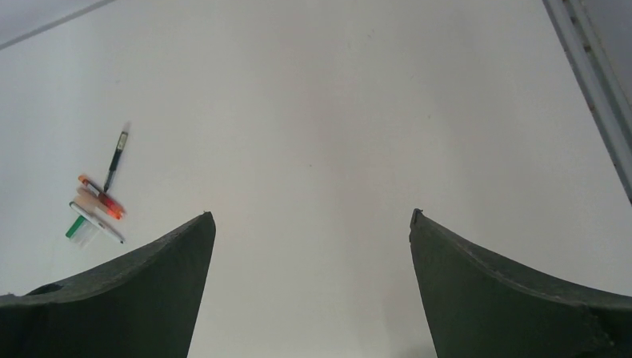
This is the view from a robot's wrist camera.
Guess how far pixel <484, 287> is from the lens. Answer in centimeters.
about 8.3 cm

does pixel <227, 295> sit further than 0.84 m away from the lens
no

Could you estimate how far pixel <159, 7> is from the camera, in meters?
about 0.616 m

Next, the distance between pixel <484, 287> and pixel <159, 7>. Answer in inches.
about 27.8 in

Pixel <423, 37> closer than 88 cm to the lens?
yes

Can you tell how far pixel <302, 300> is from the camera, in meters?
about 0.434 m

